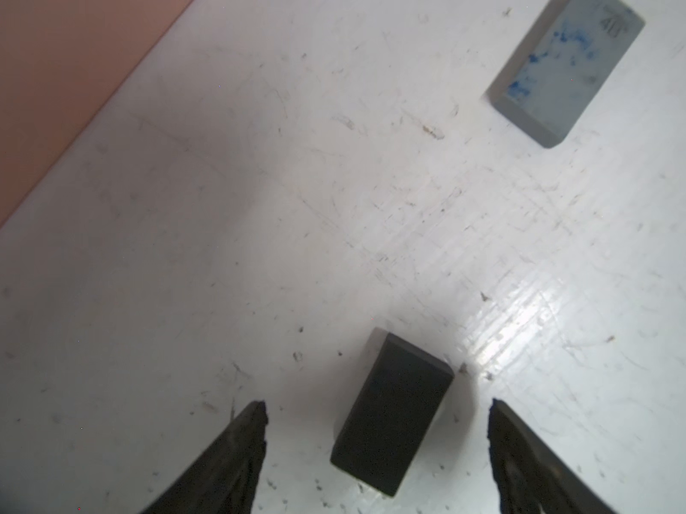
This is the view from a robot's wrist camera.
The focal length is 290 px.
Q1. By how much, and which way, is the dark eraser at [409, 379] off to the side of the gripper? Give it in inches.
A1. 0.4 inches right, roughly.

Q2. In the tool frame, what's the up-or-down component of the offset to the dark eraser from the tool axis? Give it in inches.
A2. Offset is 0.3 inches up.

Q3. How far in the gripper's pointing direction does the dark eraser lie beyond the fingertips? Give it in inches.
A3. Around 0.2 inches forward.

